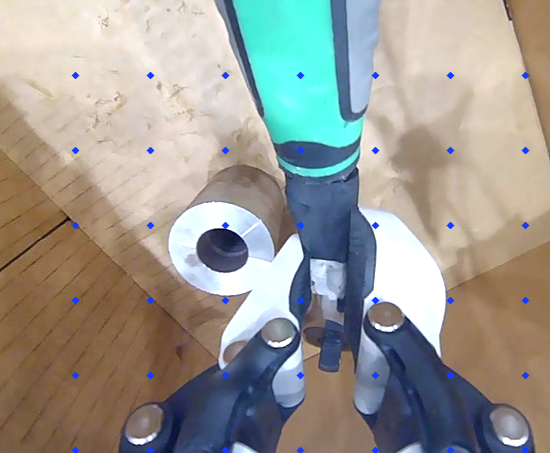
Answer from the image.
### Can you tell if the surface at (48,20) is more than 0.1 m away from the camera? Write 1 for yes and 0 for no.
1

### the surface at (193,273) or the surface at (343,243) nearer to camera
The surface at (343,243)

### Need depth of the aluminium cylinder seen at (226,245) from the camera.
0.166 m

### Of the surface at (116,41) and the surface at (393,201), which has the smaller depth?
The surface at (116,41)

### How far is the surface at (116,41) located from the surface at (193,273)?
0.102 m

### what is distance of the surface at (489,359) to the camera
0.162 m

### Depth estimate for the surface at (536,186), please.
0.171 m

